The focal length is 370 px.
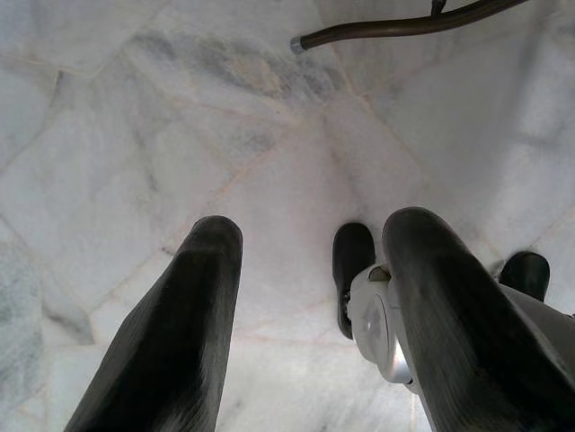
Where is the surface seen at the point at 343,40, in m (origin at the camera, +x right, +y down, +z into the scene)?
(0.091, -0.300, 0.630)

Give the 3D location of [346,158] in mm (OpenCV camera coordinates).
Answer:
(96, -97, 634)

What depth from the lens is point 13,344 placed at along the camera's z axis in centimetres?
70.3

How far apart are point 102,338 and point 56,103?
45.0 cm

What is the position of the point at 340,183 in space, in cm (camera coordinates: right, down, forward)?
(8.5, -5.6, 63.6)

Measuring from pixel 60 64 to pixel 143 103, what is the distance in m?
0.18

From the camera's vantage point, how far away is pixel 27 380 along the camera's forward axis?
0.70m

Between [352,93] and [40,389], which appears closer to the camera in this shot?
[352,93]

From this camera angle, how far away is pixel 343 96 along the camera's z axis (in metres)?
0.63

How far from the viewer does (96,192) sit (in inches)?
26.69

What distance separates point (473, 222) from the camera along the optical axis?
622 millimetres

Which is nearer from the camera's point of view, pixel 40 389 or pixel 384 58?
pixel 384 58

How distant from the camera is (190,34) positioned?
0.65 meters

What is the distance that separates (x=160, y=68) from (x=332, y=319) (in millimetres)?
545

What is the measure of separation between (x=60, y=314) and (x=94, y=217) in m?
0.20

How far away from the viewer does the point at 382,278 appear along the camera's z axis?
14.72 inches

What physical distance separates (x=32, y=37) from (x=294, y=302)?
69.1 cm

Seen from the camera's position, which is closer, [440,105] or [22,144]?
[440,105]

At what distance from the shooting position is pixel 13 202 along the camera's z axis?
2.280 feet

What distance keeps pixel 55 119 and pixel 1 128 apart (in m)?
0.11

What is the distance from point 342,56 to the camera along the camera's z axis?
2.063 feet
